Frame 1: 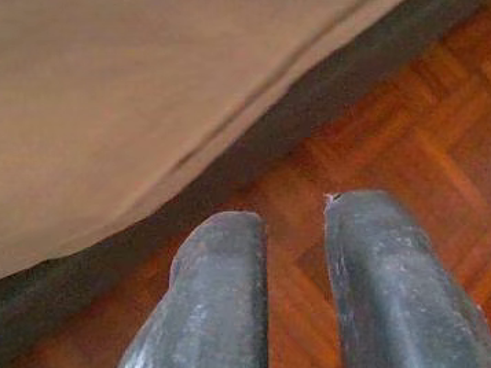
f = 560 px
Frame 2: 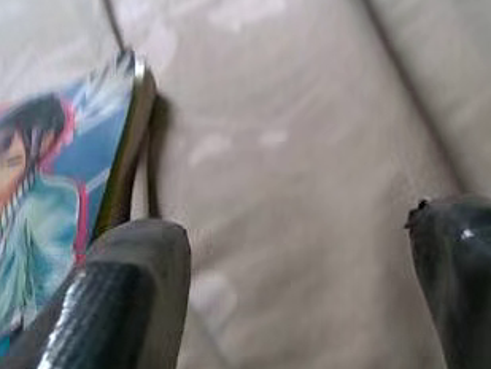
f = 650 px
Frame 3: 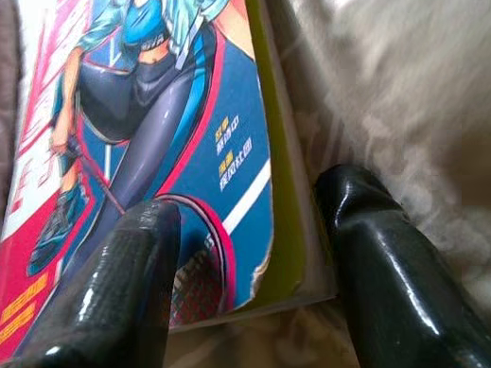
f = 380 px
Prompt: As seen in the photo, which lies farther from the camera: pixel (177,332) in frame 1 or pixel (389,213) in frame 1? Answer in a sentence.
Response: Pixel (389,213) in frame 1 lies farther out.

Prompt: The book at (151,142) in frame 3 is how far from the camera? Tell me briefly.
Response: Around 13.5 centimeters.

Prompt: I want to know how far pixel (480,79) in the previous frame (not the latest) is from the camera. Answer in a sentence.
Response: Its depth is about 19.5 centimeters.

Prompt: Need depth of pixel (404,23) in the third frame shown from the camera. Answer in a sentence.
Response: Pixel (404,23) in the third frame shown sits about 8.3 centimeters away.

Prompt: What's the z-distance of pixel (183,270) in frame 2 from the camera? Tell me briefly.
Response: Somewhere near 10.9 centimeters.

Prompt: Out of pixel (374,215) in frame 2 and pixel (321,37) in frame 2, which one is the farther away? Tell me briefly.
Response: Probably pixel (321,37) in frame 2.

